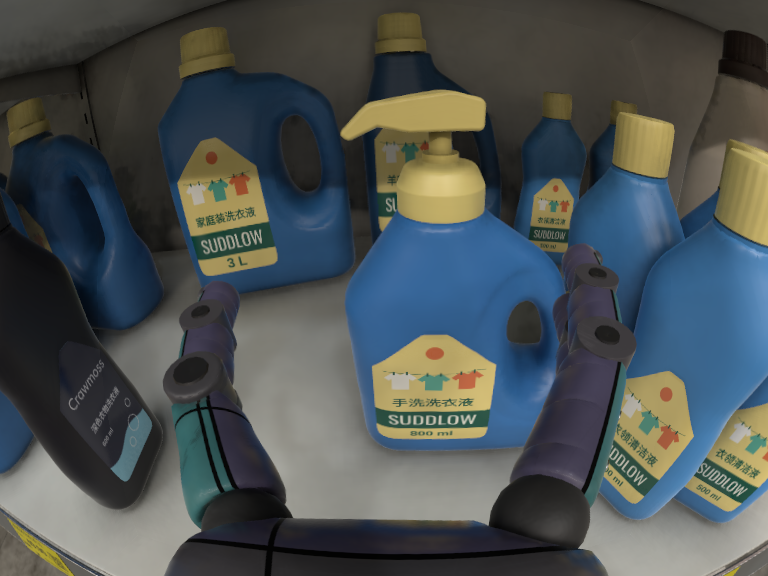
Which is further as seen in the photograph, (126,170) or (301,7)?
(126,170)

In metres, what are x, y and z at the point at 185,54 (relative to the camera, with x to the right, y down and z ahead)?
(-0.222, -0.262, 0.308)

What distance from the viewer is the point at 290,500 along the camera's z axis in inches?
8.73

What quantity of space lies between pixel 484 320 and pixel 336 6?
46.7 centimetres

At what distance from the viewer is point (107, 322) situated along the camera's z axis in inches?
15.16

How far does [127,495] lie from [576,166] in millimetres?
554

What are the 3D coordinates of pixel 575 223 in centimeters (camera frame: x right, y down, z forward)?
(12.4, -4.2, 21.1)

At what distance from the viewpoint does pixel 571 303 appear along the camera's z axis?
69 mm

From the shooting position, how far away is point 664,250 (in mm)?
158

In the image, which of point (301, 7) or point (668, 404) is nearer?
point (668, 404)

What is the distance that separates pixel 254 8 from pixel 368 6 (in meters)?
0.164

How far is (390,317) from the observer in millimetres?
186

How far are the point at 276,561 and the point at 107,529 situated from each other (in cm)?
30.3

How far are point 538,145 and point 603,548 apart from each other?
40.6cm

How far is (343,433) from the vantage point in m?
0.272

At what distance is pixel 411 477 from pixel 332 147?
360 mm

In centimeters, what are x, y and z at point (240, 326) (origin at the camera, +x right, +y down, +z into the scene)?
(-16.6, 4.5, 39.8)

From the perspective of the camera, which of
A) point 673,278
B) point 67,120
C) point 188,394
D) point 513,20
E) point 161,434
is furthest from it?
point 67,120

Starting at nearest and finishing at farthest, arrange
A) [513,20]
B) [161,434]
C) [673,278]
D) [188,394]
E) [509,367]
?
[188,394] → [673,278] → [509,367] → [161,434] → [513,20]

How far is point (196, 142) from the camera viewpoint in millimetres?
341

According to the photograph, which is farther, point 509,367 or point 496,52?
point 496,52

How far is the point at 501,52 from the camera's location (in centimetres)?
41.6

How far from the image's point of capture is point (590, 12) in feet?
1.188
